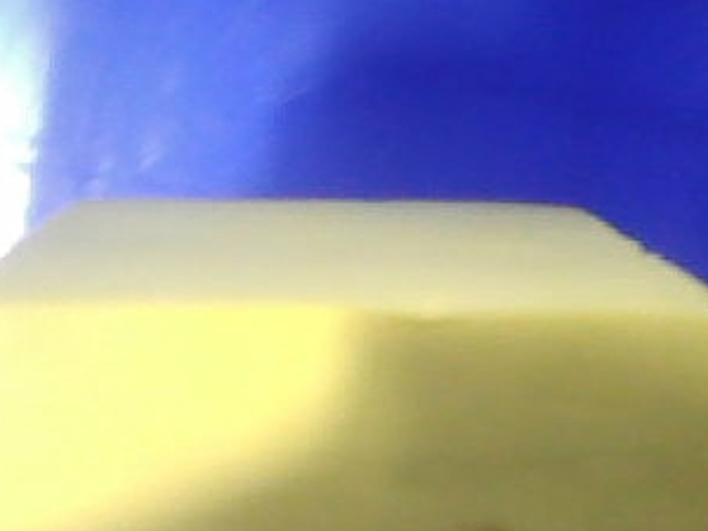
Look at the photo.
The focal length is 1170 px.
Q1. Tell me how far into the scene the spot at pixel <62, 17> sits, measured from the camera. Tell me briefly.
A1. Close to 20.2cm.

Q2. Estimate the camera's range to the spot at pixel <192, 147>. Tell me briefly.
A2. Looks like 20.3cm.

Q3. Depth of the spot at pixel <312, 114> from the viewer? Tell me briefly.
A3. About 20.6cm from the camera.

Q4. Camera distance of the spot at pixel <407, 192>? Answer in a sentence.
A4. It's roughly 20.2cm from the lens.

